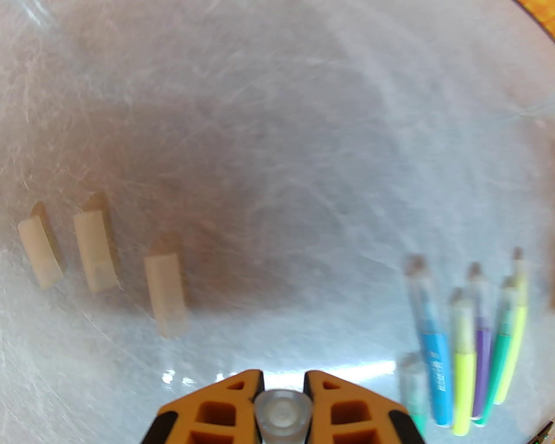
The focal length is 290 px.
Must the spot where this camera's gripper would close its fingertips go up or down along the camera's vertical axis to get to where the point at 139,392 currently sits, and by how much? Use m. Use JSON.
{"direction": "down", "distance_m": 0.041}

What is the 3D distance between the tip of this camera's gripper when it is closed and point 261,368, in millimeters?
50

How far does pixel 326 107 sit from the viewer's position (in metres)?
0.135

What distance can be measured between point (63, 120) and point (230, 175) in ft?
0.332

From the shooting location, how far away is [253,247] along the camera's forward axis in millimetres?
133

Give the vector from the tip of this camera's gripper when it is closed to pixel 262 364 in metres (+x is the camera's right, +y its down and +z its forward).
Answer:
(-0.001, 0.020, 0.045)

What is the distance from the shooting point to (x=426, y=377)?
0.147 m

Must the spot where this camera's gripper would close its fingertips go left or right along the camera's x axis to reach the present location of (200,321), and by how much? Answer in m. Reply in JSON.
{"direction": "left", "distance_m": 0.030}

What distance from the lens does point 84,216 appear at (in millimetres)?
113

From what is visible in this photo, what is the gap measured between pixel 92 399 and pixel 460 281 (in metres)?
0.238

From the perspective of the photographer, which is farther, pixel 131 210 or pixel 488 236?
pixel 488 236

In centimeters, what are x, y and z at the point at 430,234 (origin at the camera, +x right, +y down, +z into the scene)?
(8.7, 0.1, 14.7)

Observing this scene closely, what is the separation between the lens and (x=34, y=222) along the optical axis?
0.362ft

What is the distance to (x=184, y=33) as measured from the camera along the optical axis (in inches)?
4.76

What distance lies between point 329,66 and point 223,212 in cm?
9.5

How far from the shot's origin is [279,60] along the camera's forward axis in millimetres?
130

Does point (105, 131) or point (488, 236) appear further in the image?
point (488, 236)

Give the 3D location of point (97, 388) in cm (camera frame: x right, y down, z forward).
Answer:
(-10.2, 8.9, 12.3)

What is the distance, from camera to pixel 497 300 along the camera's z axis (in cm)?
16.2

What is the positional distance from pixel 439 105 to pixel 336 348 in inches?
6.14

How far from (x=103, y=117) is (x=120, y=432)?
0.182 metres

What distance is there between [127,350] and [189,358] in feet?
0.110

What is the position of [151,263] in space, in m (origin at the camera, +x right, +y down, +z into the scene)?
(-0.057, 0.014, 0.125)

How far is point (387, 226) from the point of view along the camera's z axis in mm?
143

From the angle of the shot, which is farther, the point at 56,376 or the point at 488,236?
the point at 488,236
